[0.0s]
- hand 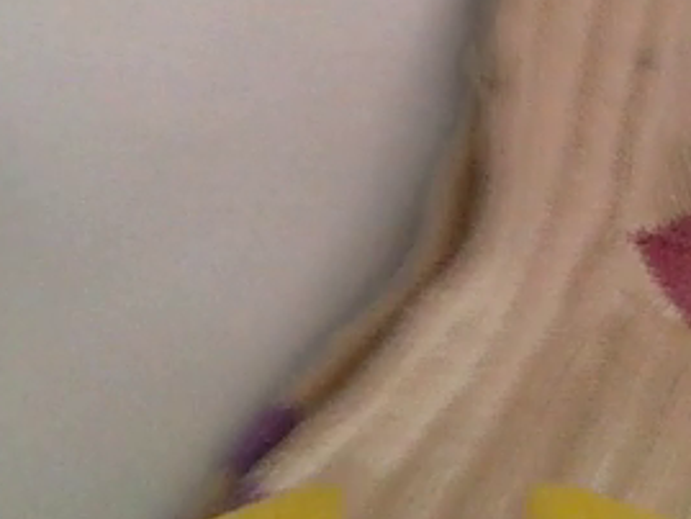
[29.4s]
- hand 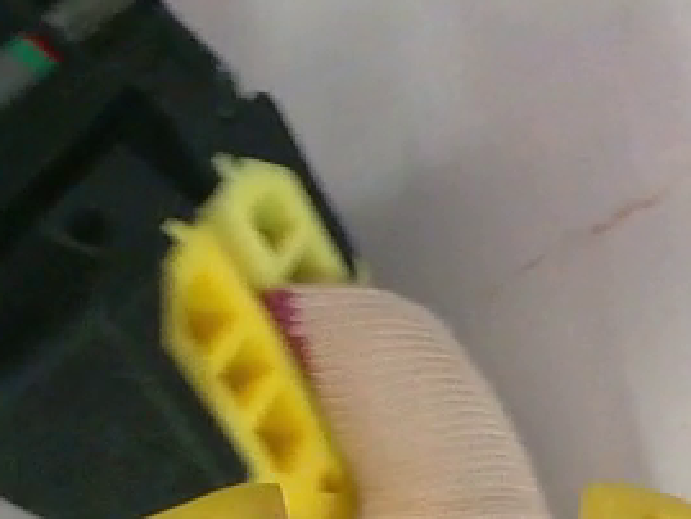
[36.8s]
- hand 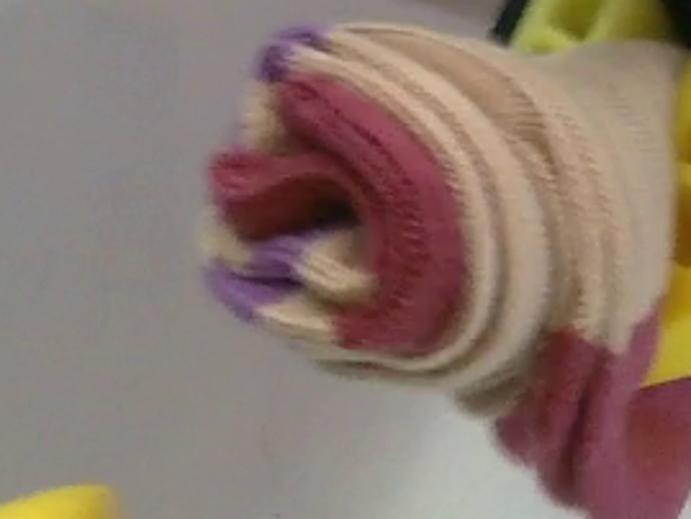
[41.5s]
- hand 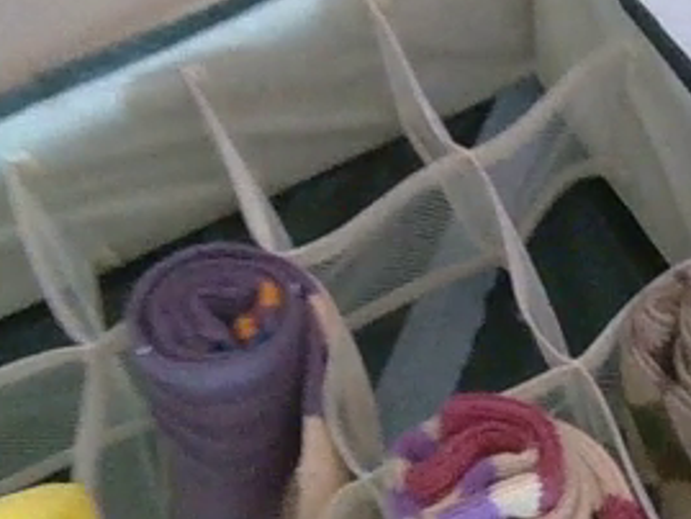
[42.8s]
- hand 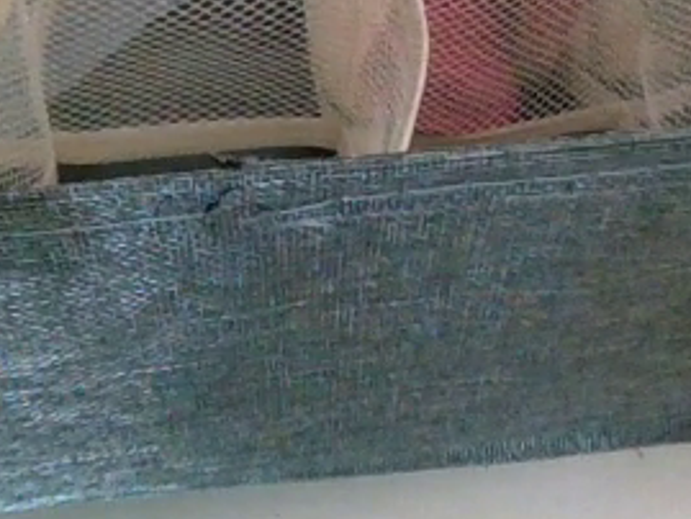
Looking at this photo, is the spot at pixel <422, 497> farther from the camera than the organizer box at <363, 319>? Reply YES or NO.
YES
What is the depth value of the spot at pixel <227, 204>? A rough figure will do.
12 centimetres
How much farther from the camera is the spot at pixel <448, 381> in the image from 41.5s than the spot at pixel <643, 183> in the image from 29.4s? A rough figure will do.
17 centimetres
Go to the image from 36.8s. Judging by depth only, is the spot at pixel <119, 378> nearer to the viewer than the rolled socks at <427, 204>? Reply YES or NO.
NO
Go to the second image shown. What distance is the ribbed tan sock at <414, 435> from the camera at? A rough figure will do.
16 centimetres
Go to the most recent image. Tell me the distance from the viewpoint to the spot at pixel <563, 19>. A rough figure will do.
20 centimetres
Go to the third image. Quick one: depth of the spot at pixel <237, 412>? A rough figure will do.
40 centimetres
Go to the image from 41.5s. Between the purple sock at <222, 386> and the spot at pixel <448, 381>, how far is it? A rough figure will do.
11 centimetres
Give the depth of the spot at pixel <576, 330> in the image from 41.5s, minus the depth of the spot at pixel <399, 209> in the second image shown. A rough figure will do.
13 centimetres
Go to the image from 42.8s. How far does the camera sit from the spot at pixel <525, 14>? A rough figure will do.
19 centimetres
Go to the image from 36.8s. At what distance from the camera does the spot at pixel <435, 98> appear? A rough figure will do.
12 centimetres
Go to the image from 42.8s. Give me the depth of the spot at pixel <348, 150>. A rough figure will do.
23 centimetres
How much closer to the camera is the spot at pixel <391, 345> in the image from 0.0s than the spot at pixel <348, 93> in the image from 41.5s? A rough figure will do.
21 centimetres
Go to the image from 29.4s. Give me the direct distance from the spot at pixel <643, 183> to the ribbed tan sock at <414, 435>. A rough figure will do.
6 centimetres
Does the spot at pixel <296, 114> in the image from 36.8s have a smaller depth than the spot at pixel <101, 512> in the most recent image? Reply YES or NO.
YES
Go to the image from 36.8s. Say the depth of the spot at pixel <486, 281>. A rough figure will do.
12 centimetres
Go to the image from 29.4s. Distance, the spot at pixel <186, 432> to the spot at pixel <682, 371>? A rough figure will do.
8 centimetres
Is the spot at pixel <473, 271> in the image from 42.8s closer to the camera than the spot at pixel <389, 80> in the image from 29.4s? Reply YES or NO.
YES
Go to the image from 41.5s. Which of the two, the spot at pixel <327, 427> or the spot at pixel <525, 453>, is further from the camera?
the spot at pixel <327, 427>
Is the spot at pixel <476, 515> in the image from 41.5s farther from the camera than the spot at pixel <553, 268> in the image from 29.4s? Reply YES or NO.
YES
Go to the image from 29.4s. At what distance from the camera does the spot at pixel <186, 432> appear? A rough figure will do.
14 centimetres
